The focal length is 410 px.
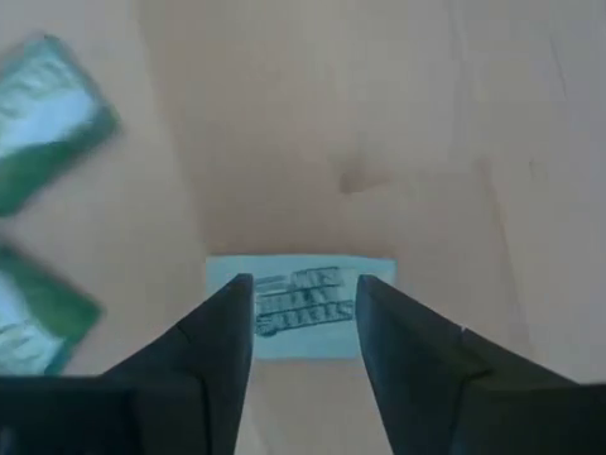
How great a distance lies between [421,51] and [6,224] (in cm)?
14.2

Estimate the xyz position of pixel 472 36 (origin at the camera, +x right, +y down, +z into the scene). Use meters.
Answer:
(0.052, -0.059, 0.130)

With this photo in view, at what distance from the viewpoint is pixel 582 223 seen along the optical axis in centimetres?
13.8

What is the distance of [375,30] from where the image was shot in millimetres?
127

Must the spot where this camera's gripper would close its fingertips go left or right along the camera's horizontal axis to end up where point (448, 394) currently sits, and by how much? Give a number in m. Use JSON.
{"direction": "right", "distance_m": 0.021}

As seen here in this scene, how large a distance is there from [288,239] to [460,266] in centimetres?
5.6

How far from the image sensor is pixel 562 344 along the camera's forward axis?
0.141 m

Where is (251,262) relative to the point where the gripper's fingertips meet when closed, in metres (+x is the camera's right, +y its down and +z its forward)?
(-0.017, -0.007, 0.020)

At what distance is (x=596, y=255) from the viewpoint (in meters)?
0.139

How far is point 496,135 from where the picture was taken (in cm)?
13.3

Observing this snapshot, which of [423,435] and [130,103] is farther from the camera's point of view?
[130,103]

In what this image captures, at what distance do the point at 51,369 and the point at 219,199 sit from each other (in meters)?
0.078

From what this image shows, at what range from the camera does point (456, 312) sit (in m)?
0.137

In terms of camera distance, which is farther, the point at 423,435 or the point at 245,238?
the point at 245,238

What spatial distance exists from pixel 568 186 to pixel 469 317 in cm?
5.2

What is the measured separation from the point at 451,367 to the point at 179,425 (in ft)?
0.132

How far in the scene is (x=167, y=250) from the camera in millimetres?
128

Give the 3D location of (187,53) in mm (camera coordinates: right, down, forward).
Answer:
(-36, -54, 123)

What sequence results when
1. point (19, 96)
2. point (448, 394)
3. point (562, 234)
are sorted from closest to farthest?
point (448, 394) < point (19, 96) < point (562, 234)

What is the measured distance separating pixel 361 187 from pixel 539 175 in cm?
5.7

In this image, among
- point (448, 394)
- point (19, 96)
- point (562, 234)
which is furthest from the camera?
point (562, 234)

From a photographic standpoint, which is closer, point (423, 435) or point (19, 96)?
point (423, 435)

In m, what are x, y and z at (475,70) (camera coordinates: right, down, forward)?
(0.053, -0.049, 0.131)

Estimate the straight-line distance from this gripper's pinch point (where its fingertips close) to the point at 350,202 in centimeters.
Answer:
3.7

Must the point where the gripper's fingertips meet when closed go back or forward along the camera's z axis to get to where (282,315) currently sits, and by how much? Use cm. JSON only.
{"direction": "forward", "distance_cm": 2.1}

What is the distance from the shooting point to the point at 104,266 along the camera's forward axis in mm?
126

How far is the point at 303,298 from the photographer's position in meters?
0.131
